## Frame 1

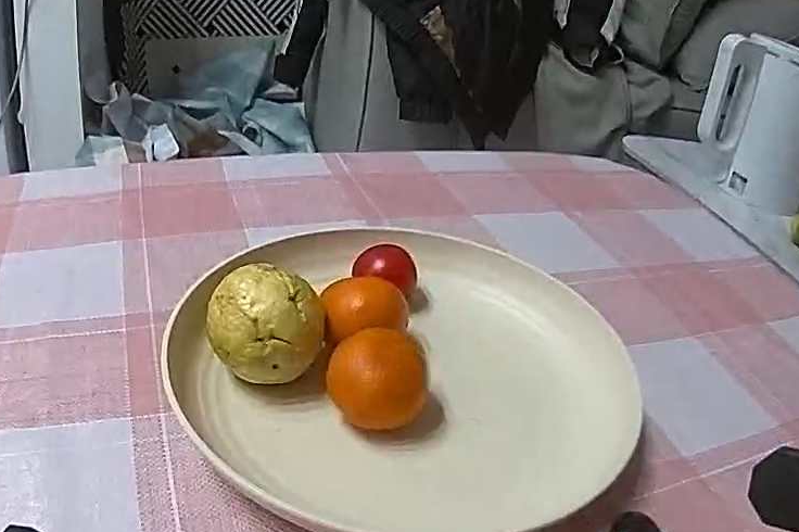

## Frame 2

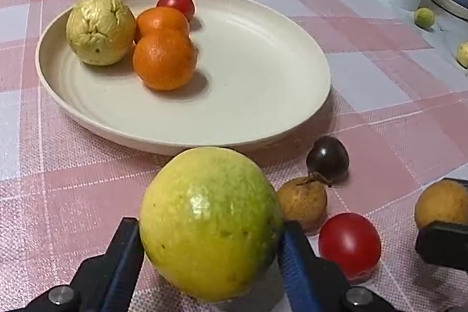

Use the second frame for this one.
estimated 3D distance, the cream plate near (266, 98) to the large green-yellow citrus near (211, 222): 145 mm
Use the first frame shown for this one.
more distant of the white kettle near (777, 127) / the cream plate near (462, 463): the white kettle
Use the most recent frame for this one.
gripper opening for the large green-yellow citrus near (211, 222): 46 mm
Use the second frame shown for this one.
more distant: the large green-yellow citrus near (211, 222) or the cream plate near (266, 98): the cream plate
